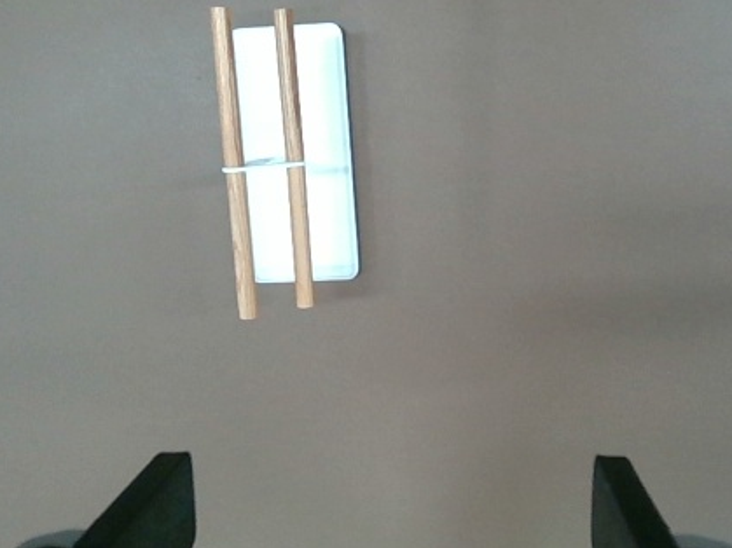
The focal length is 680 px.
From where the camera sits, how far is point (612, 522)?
13.1cm

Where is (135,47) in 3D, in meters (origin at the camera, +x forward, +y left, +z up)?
(0.657, 0.218, 0.216)

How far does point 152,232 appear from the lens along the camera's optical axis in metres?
0.69

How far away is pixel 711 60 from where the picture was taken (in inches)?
23.05

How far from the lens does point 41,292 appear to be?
718 millimetres

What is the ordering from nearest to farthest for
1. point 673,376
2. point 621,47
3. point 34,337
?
point 621,47 < point 673,376 < point 34,337

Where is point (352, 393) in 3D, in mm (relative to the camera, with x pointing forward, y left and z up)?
(696, 12, -120)

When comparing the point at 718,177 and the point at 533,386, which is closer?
the point at 718,177

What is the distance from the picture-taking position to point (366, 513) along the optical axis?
720mm

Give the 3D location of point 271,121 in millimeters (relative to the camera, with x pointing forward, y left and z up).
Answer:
(650, 88, 146)

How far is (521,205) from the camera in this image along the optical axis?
2.086 feet

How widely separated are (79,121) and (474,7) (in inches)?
15.54

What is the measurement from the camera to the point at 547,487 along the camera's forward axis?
0.69m

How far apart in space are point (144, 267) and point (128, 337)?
0.07 metres

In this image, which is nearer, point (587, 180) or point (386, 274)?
point (587, 180)

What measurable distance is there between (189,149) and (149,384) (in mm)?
245

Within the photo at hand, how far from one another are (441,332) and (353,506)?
8.26 inches

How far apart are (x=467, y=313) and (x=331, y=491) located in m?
0.24

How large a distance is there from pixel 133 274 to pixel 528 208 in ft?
1.30

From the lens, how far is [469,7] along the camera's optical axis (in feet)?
1.99

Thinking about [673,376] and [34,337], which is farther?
[34,337]

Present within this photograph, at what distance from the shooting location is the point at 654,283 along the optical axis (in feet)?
2.08

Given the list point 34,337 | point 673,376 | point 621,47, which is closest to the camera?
point 621,47
